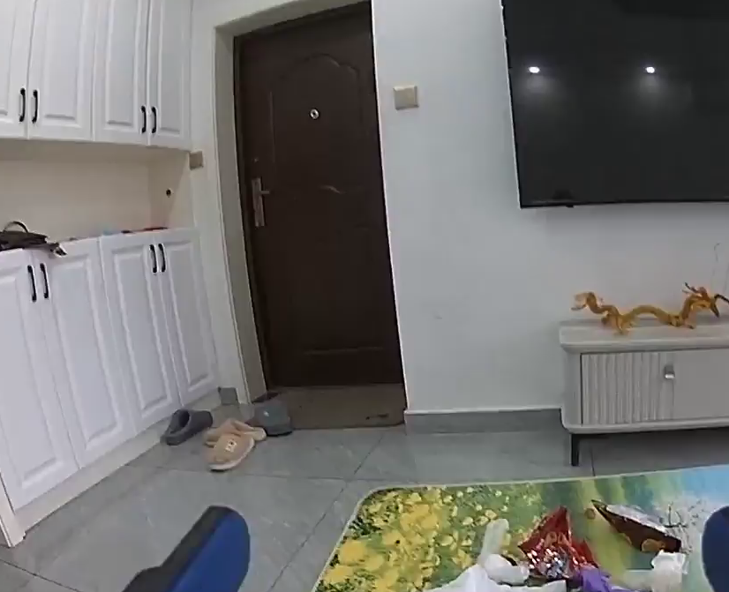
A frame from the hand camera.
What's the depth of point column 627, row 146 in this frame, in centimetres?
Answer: 158.2 cm
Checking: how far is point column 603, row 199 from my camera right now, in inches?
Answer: 64.5 in
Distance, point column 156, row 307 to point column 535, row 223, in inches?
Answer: 66.3 in
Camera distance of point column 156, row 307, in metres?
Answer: 2.389 m
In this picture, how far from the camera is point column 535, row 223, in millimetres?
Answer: 1783 mm
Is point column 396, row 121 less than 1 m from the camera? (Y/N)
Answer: N
